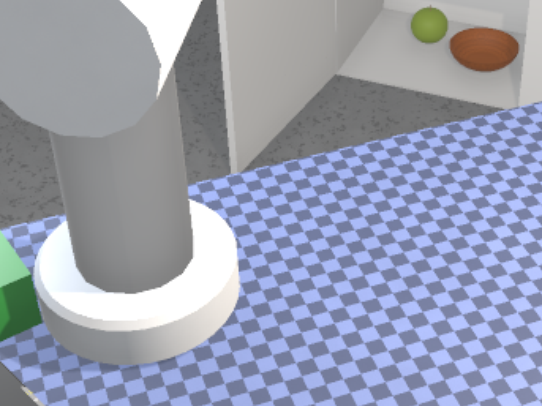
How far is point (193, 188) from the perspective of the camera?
754 millimetres

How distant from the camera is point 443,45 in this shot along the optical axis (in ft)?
7.237

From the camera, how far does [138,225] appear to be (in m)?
0.598

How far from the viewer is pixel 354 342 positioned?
2.094 feet

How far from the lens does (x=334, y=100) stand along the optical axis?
2.079 meters

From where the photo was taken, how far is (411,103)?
2.060 metres

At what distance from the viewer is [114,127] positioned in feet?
1.751

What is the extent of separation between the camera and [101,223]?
0.596m
